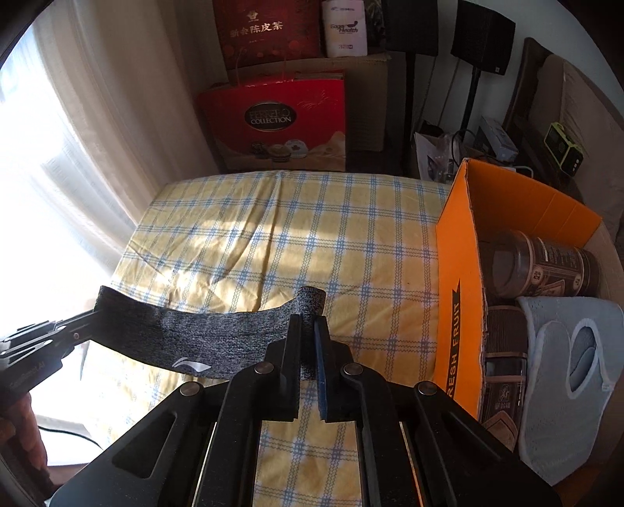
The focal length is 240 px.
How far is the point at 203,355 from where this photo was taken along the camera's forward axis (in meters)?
0.146

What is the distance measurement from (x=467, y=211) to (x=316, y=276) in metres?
0.137

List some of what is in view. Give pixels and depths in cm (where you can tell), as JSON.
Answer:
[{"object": "red gift bag", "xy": [281, 125], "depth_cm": 45.4}, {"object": "orange cardboard box", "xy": [456, 250], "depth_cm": 15.4}, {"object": "pale blue cloth", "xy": [566, 371]}]

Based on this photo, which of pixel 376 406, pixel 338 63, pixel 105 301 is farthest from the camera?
pixel 338 63

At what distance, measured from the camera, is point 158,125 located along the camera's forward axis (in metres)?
0.294

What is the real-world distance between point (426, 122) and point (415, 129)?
0.067 metres

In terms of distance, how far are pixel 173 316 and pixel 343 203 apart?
0.202 m

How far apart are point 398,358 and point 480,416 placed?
0.102m

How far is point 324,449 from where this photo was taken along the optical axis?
5.42 inches

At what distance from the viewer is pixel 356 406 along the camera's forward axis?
0.213ft

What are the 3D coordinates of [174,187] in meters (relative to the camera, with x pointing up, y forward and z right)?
(0.111, 0.321, -0.204)

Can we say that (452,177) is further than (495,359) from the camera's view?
Yes

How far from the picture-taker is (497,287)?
172mm

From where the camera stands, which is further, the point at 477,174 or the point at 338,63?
the point at 338,63

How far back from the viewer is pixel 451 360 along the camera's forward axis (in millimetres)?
125

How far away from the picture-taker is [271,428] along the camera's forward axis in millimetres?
150

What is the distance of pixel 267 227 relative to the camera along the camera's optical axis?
0.250 m

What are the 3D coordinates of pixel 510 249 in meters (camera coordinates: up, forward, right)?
(0.008, 0.152, 0.178)
